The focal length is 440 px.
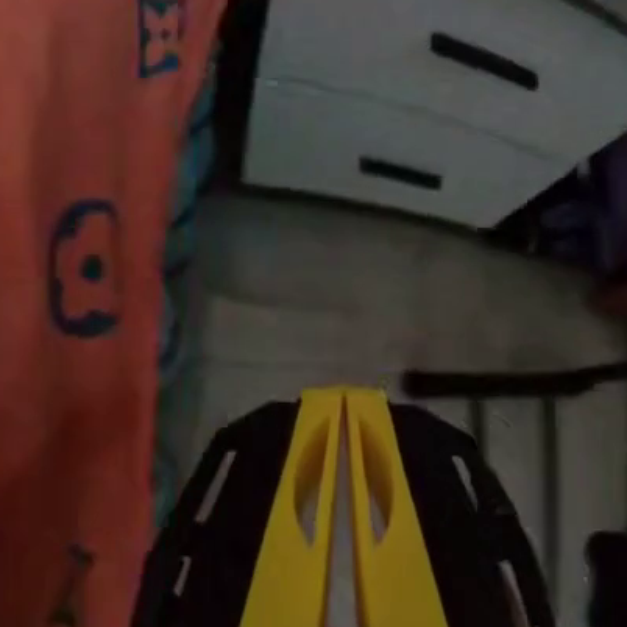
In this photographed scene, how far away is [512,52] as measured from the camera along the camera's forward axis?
39.4 cm

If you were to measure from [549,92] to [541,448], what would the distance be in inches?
24.05

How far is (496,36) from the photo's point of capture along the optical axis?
0.379m

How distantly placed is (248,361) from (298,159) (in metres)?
0.305

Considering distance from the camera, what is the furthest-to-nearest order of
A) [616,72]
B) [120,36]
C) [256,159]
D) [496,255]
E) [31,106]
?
[496,255], [256,159], [616,72], [120,36], [31,106]

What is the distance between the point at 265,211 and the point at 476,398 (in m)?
0.477

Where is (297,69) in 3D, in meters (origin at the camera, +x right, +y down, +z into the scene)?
(-0.020, -0.272, 0.461)

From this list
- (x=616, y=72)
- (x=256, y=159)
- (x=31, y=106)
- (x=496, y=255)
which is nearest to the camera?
(x=31, y=106)

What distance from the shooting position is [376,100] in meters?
0.496

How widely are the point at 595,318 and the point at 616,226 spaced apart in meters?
0.309

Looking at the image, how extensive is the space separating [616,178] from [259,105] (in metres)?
0.524

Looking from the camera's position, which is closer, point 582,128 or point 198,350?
point 582,128

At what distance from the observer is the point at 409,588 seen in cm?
6.0

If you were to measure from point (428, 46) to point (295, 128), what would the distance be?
20.3 cm

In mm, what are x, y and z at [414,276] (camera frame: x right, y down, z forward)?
(179, -68, 783)

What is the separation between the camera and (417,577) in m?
0.062

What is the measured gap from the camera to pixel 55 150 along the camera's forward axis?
0.170m

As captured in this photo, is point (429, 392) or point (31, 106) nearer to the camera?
point (31, 106)

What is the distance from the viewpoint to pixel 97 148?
20.1cm

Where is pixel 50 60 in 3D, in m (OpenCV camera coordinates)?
(-0.108, -0.109, 0.153)

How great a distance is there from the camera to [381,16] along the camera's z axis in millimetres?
384

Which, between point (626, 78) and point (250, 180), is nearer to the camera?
point (626, 78)

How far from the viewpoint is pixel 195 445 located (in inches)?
24.43
